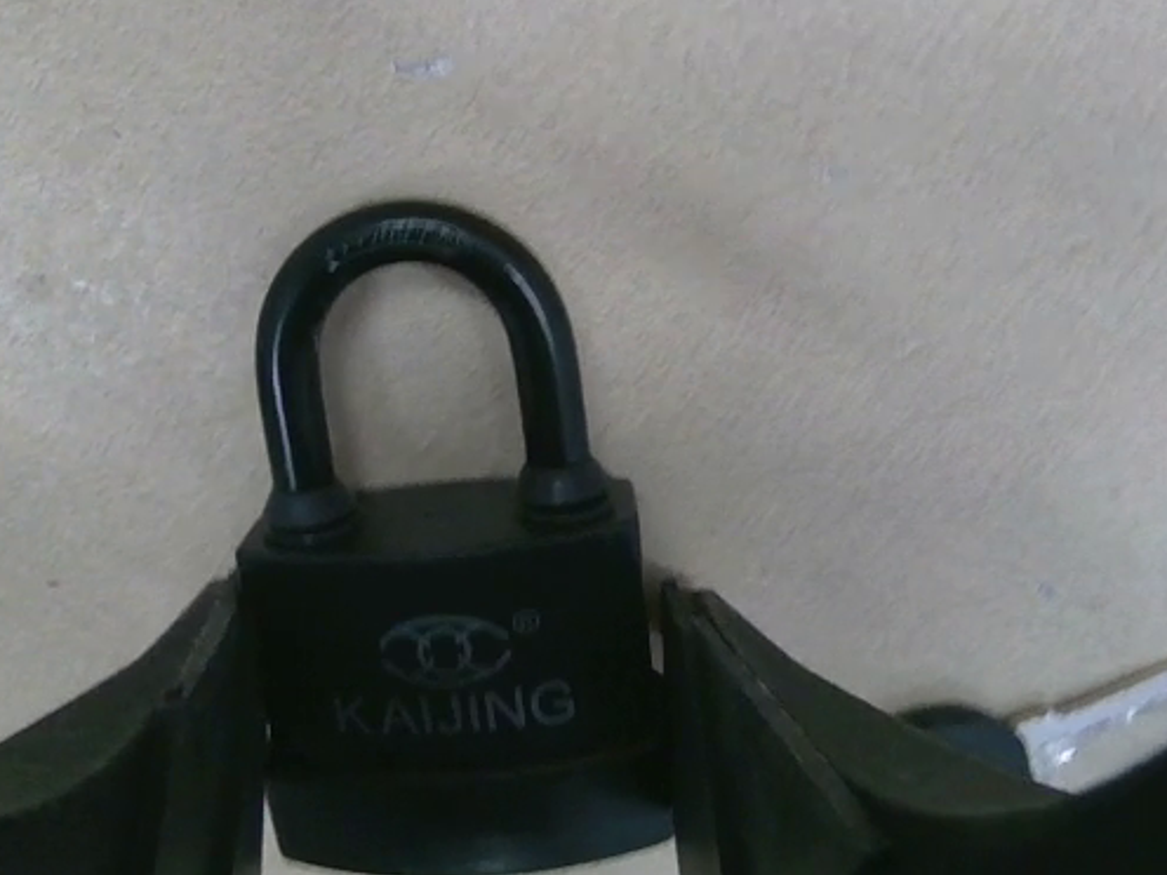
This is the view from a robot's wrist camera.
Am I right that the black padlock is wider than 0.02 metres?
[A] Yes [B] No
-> [A]
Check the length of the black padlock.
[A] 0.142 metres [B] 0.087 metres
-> [B]
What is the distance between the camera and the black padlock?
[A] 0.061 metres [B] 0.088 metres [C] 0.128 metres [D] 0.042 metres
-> [C]
